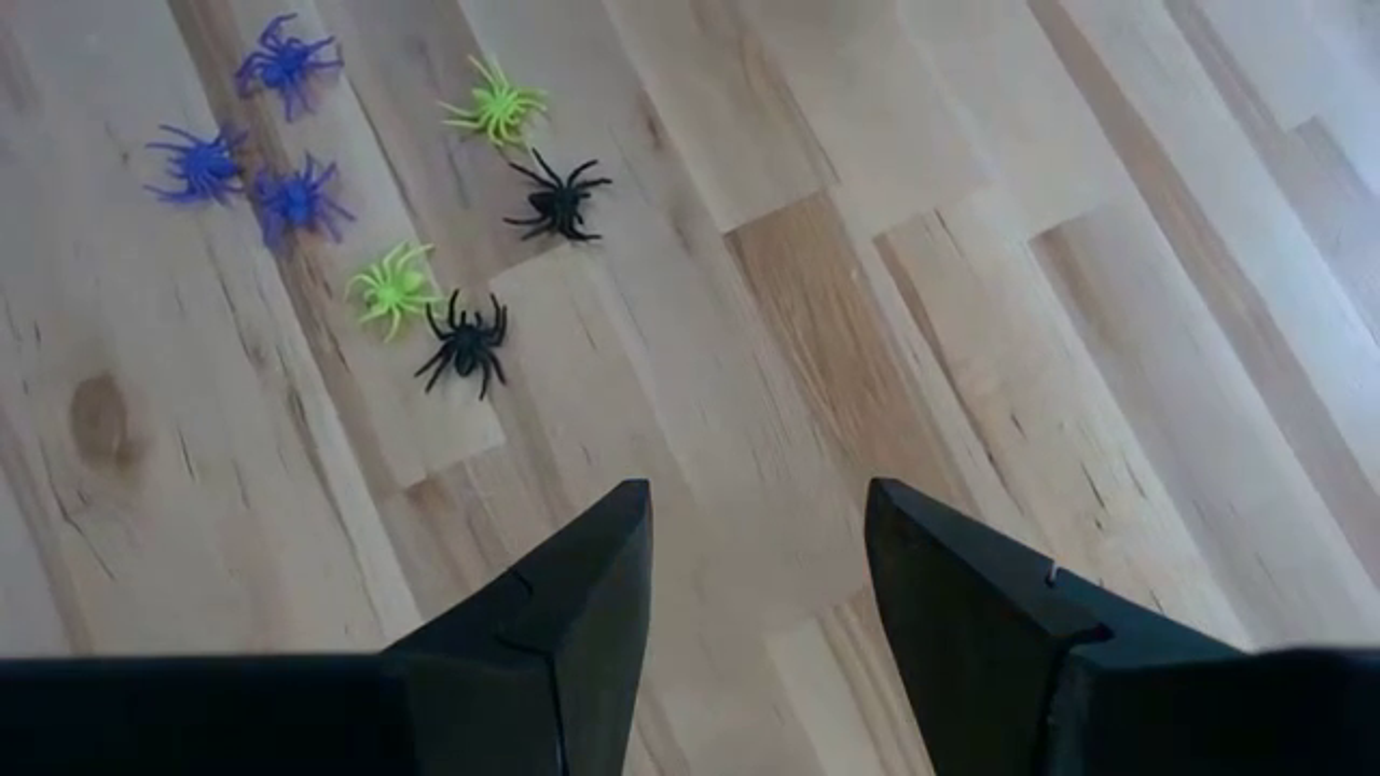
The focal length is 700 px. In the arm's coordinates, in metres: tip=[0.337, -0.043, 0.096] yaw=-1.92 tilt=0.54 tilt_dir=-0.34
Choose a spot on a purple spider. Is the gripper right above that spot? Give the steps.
Purple spider: at (203, 164)
Going straight down, the gripper lands at: (742, 510)
Gap right in the image ~ -0.175 m
Gap up in the image ~ 0.110 m
Image right, in the arm's axes = (cos(yaw), sin(yaw)) = (cos(-1.92), sin(-1.92)) = (-0.342, -0.940)
Image up, in the arm's axes = (-sin(yaw), cos(yaw)) = (0.940, -0.342)
Move = gap right * image right + gap up * image up = -0.175 * (-0.342, -0.940) + 0.110 * (0.940, -0.342) = (0.163, 0.127) m
Target = tip + move = (0.337, -0.043) + (0.163, 0.127) = (0.500, 0.084) m
Distance to move = sqrt(0.163**2 + 0.127**2) = 0.207 m
Lined up (within 0.02 m)? 0.207 >= 0.02, so no
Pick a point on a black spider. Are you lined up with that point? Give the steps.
Black spider: at (557, 201)
Going straight down, the gripper lands at: (742, 510)
Gap right in the image ~ -0.059 m
Gap up in the image ~ 0.099 m
Image right, in the arm's axes = (cos(yaw), sin(yaw)) = (cos(-1.92), sin(-1.92)) = (-0.342, -0.940)
Image up, in the arm's axes = (-sin(yaw), cos(yaw)) = (0.940, -0.342)
Move = gap right * image right + gap up * image up = -0.059 * (-0.342, -0.940) + 0.099 * (0.940, -0.342) = (0.113, 0.022) m
Target = tip + move = (0.337, -0.043) + (0.113, 0.022) = (0.450, -0.021) m
Distance to move = sqrt(0.113**2 + 0.022**2) = 0.115 m
Lined up (within 0.02 m)? 0.115 >= 0.02, so no
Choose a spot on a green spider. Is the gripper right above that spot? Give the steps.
Green spider: at (395, 283)
Going straight down, the gripper lands at: (742, 510)
Gap right in the image ~ -0.110 m
Gap up in the image ~ 0.071 m
Image right, in the arm's axes = (cos(yaw), sin(yaw)) = (cos(-1.92), sin(-1.92)) = (-0.342, -0.940)
Image up, in the arm's axes = (-sin(yaw), cos(yaw)) = (0.940, -0.342)
Move = gap right * image right + gap up * image up = -0.110 * (-0.342, -0.940) + 0.071 * (0.940, -0.342) = (0.104, 0.079) m
Target = tip + move = (0.337, -0.043) + (0.104, 0.079) = (0.441, 0.036) m
Distance to move = sqrt(0.104**2 + 0.079**2) = 0.131 m
Lined up (within 0.02 m)? 0.131 >= 0.02, so no
